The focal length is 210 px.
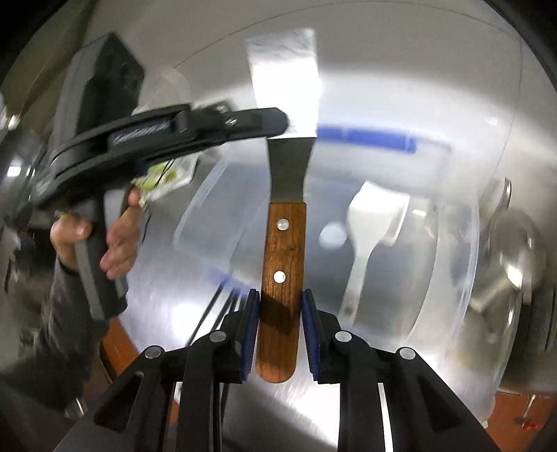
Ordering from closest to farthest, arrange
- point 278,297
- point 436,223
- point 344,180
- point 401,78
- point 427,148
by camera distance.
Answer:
point 278,297
point 401,78
point 427,148
point 436,223
point 344,180

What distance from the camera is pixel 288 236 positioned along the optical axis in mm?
125

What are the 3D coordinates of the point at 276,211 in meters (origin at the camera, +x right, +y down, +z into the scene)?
(0.000, -0.018, 0.130)

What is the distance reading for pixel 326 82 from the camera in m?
0.230

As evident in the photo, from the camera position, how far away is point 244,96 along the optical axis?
0.334m

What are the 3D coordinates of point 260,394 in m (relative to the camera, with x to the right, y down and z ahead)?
(-0.028, 0.273, 0.306)

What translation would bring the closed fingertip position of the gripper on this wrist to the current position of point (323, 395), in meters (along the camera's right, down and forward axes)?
(0.072, 0.209, 0.139)

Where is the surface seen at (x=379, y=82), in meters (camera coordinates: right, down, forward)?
(0.126, -0.195, 0.188)

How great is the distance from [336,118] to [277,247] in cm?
26.8

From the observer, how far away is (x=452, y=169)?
0.763ft

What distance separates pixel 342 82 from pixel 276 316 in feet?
0.937

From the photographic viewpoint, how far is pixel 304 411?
265 mm

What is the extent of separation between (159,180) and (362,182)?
73.3 centimetres

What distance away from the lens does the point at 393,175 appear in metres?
0.333

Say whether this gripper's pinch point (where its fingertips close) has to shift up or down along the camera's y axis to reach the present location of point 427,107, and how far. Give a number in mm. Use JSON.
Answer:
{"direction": "up", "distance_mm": 200}

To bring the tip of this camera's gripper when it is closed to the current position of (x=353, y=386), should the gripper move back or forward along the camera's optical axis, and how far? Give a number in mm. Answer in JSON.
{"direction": "back", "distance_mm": 79}

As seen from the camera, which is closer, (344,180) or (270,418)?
(270,418)

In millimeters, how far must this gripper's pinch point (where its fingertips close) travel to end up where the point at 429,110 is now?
278

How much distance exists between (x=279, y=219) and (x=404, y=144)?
265mm

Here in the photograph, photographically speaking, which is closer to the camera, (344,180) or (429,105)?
(429,105)

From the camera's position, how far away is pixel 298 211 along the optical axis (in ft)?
0.425

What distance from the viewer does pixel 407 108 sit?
0.198m

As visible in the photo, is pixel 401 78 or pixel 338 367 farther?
pixel 401 78

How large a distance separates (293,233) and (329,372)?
0.080 meters

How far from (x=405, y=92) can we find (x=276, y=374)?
0.312 metres

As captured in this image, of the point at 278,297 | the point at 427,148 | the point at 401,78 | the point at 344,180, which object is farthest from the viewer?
the point at 344,180

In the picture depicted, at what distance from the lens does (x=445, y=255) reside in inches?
11.41
